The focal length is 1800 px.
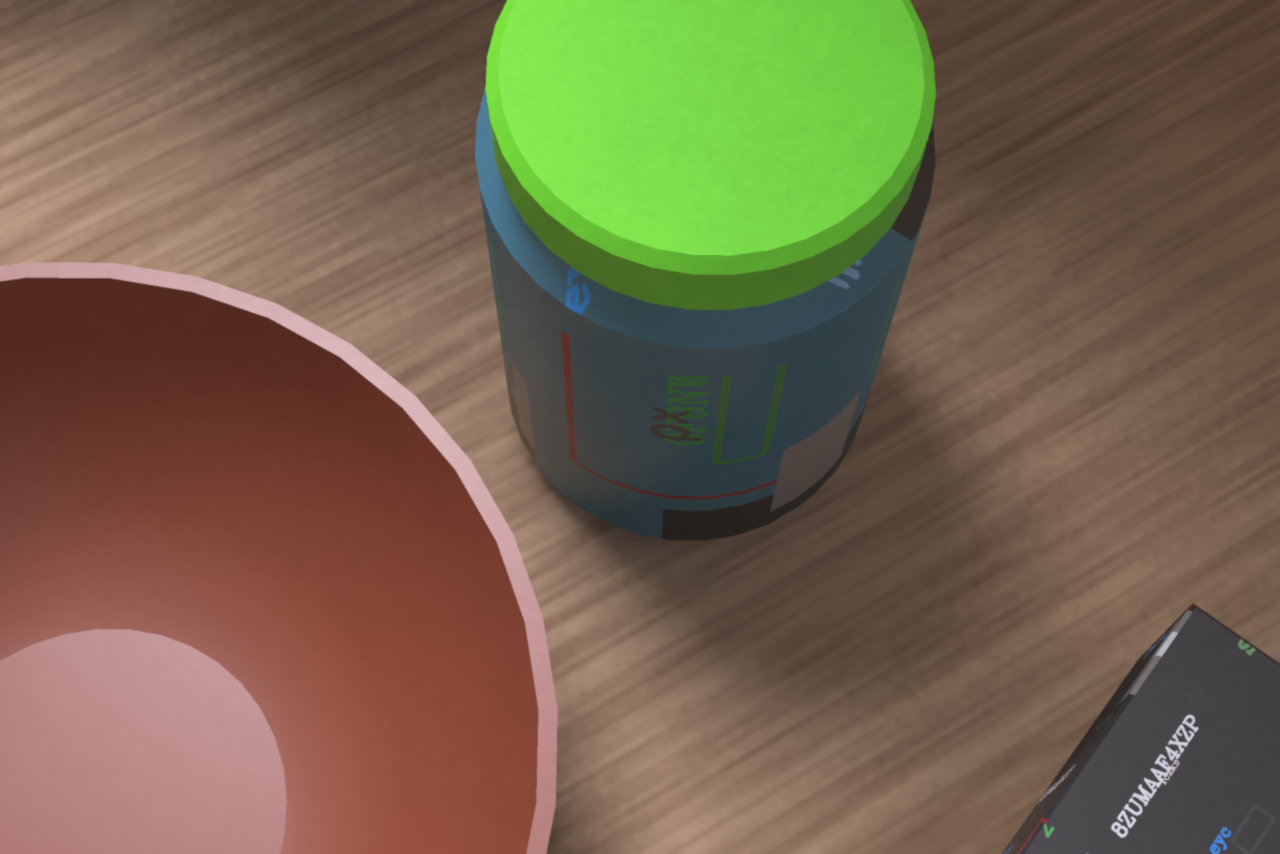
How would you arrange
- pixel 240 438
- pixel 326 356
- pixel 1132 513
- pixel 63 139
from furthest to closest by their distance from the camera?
pixel 63 139 → pixel 1132 513 → pixel 240 438 → pixel 326 356

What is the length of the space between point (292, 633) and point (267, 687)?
1.1 centimetres

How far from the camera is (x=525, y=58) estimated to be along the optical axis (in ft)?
0.868

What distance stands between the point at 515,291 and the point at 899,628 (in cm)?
11.1

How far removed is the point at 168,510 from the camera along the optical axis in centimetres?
34.1

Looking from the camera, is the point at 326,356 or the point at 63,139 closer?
the point at 326,356

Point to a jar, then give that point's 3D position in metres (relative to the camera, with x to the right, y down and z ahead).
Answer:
(699, 242), at (0.008, -0.026, 0.253)

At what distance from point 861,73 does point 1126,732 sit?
0.120 metres

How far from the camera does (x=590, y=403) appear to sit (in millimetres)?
299

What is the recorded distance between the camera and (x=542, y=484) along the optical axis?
35.8 cm

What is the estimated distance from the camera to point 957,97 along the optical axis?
1.295ft

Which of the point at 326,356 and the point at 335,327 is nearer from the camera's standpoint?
the point at 326,356

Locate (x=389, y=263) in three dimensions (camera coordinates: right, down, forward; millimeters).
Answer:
(-53, -34, 377)

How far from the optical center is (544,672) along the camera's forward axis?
286 mm

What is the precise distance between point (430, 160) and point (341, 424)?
0.089 meters

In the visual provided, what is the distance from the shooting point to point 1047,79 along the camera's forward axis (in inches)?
15.63

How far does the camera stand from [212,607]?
0.342 meters

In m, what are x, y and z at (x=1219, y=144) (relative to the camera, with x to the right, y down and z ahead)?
(0.126, -0.061, 0.391)
